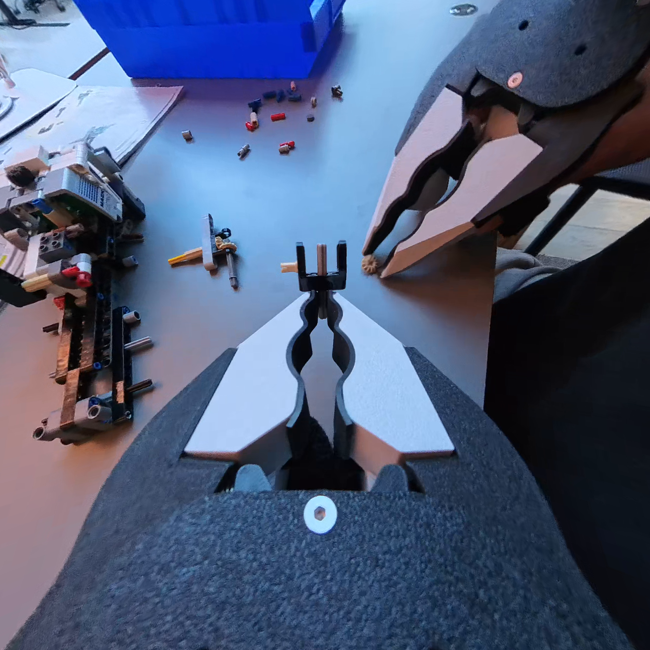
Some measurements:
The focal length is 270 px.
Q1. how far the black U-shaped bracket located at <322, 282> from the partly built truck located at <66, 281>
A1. They're about 0.167 meters apart.

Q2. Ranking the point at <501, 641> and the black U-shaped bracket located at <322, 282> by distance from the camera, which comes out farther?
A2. The more distant is the black U-shaped bracket located at <322, 282>.

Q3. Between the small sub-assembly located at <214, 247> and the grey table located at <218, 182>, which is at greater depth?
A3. the grey table

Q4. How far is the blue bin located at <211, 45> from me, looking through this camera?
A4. I'd say 0.321 meters.

